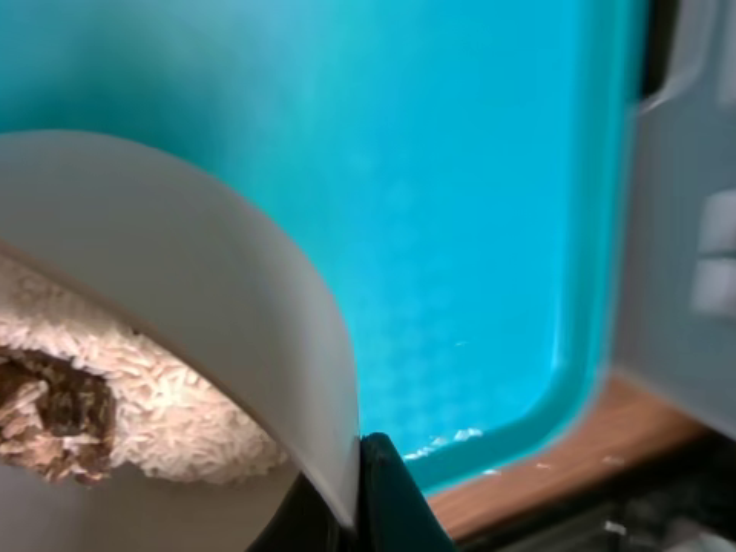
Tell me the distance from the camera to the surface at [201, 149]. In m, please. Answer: 0.180
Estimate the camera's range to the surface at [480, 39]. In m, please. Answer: 0.204
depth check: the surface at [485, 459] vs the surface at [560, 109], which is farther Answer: surface at [485, 459]
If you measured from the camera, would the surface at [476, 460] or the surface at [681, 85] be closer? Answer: surface at [681, 85]
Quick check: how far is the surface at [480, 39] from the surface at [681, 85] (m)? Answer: 0.093
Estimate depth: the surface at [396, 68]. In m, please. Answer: 0.195
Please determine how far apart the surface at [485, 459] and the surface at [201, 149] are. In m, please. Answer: 0.218
